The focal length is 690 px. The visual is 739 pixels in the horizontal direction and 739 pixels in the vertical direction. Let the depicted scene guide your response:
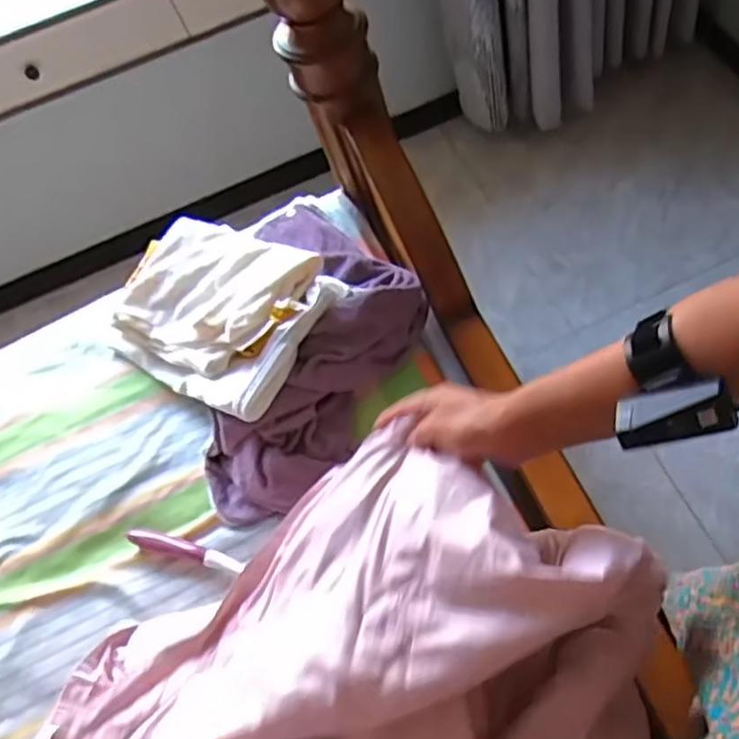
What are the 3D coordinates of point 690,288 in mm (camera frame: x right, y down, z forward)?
(819, -205, 1675)

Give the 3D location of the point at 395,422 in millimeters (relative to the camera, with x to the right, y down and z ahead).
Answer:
(26, 47, 618)

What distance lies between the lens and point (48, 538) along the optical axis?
921mm

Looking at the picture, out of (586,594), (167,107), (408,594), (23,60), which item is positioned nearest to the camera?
(586,594)

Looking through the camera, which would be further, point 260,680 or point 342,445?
point 342,445

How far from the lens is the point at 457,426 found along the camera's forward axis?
0.533 meters

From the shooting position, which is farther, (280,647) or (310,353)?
(310,353)

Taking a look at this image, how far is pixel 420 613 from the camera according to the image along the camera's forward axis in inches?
20.76

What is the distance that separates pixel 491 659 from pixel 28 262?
1.794 meters

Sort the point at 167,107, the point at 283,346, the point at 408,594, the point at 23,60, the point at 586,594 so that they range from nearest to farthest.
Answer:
1. the point at 586,594
2. the point at 408,594
3. the point at 283,346
4. the point at 23,60
5. the point at 167,107

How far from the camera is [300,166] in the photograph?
1.828m

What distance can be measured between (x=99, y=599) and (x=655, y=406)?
710mm

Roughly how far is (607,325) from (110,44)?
1273 mm

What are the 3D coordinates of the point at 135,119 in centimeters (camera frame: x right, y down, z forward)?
(-52.2, -57.0, 168.4)

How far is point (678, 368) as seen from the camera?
0.423 m

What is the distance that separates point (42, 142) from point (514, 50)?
1154mm

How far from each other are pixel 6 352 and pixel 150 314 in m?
0.257

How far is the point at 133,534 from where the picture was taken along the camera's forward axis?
34.68 inches

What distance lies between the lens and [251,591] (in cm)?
69.5

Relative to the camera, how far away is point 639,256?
1656mm

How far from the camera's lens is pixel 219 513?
0.872 meters

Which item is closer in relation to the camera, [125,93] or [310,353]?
[310,353]

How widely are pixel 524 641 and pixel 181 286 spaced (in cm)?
68.0
